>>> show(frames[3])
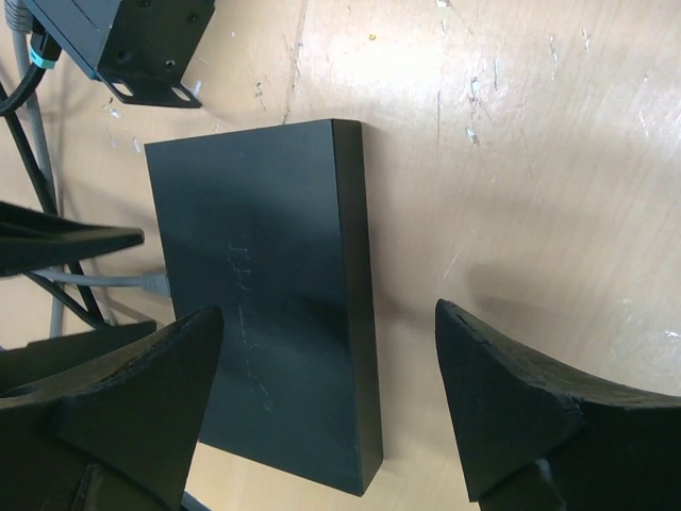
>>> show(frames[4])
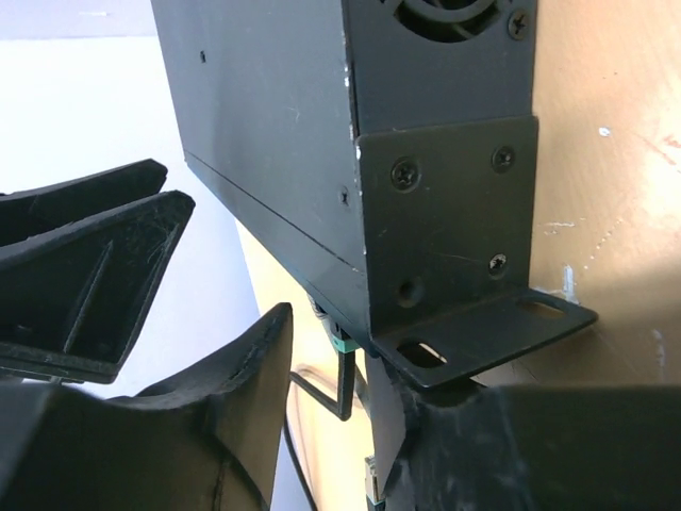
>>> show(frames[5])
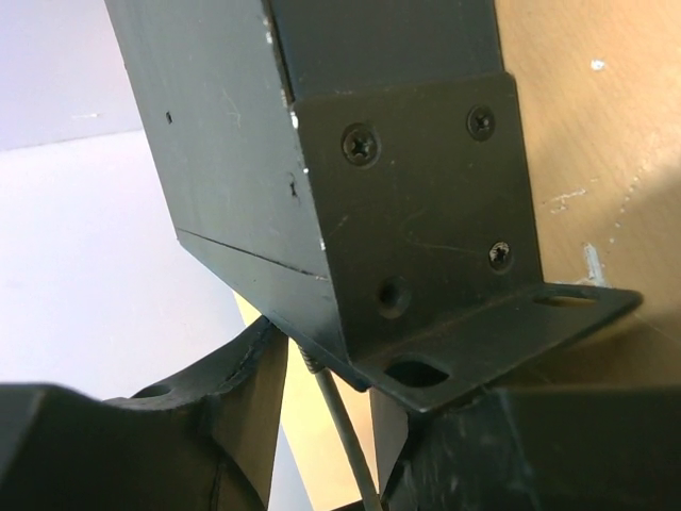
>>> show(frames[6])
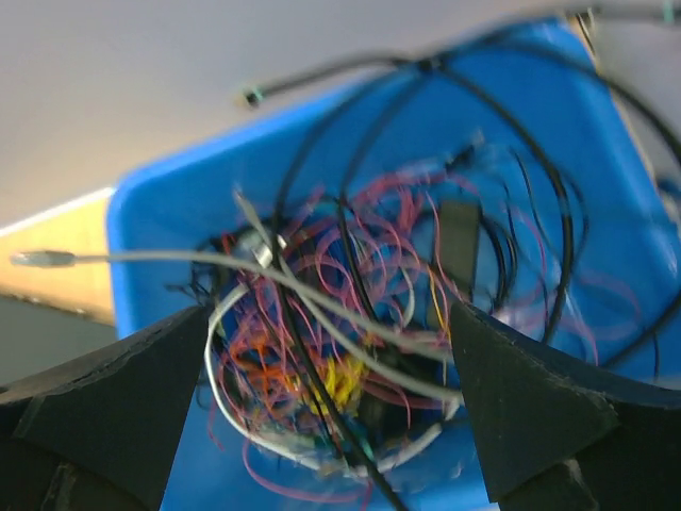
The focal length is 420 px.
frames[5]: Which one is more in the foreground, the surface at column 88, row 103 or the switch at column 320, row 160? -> switch at column 320, row 160
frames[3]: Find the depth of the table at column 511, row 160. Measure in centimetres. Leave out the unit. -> 14.3
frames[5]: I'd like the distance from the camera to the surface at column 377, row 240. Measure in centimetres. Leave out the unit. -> 6.4
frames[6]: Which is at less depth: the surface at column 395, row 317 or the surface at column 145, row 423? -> surface at column 145, row 423
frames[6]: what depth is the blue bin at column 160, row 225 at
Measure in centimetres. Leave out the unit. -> 39.3
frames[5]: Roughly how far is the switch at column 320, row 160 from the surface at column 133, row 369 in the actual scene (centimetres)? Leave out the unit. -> 52.4
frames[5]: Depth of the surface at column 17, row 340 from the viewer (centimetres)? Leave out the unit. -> 48.0
